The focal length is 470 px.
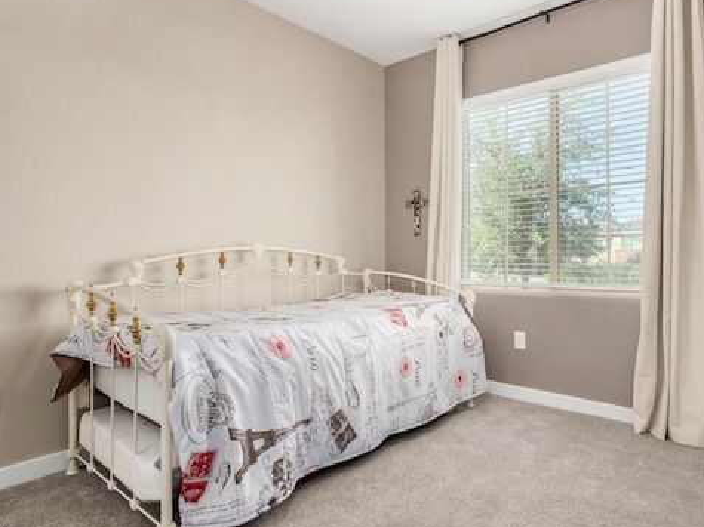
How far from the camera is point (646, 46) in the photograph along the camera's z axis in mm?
2438

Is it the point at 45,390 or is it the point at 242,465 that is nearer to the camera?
the point at 242,465

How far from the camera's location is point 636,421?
239 centimetres

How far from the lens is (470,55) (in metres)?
3.20

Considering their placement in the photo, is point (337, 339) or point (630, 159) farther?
point (630, 159)

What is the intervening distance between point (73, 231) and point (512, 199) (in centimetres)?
247

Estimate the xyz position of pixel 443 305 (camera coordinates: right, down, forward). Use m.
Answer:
(0.54, 0.25, 2.72)

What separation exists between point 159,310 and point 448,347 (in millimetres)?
1527

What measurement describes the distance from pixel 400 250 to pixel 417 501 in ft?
6.89

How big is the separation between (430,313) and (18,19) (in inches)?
90.4

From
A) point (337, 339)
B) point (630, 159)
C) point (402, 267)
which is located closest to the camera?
point (337, 339)

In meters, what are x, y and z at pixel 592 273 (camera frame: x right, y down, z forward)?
(1.42, 0.06, 2.71)

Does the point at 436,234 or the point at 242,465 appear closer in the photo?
the point at 242,465

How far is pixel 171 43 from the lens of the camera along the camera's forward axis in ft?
8.02

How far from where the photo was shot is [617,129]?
8.52 feet

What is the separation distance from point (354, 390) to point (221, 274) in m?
1.09

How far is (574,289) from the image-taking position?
9.06 feet

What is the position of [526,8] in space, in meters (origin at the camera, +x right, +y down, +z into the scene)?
(1.08, -1.58, 2.80)

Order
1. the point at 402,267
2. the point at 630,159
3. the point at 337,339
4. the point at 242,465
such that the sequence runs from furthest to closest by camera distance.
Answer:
the point at 402,267, the point at 630,159, the point at 337,339, the point at 242,465

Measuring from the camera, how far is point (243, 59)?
277cm

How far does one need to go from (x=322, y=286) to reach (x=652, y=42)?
238cm

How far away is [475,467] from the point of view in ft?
6.68

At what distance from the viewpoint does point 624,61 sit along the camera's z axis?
2531 mm
